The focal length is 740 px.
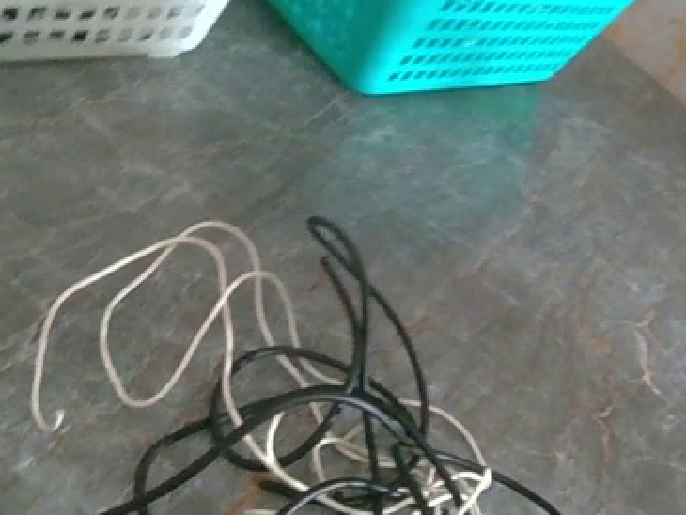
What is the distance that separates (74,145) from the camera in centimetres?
32.1

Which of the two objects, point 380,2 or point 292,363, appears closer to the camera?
point 292,363

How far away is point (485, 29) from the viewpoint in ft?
1.368

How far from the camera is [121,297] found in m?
0.273

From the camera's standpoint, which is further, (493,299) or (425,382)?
(493,299)

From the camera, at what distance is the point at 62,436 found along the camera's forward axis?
0.230 meters

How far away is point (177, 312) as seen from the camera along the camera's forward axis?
0.277 metres

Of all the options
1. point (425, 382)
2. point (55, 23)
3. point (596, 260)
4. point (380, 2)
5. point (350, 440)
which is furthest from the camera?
point (596, 260)

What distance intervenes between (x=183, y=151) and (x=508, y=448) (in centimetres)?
19.2

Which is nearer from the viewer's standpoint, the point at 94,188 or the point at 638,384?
the point at 94,188

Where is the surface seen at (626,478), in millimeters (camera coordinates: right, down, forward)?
(118, 92, 294)

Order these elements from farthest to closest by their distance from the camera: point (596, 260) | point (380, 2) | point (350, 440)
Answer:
1. point (596, 260)
2. point (380, 2)
3. point (350, 440)

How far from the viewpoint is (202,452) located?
0.241 metres

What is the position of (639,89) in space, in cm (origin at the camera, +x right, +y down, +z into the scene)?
(24.9, -14.1, 60.4)

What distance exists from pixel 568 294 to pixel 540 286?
17mm

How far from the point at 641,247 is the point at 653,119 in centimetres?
19.1

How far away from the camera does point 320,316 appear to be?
30.0 cm

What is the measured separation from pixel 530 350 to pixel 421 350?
0.188ft

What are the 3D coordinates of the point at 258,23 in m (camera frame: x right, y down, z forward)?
(-0.048, -0.137, 0.446)

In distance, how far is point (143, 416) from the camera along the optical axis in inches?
9.58

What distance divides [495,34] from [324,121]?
0.117 metres

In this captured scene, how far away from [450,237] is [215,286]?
5.05 inches

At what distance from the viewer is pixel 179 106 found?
0.365m
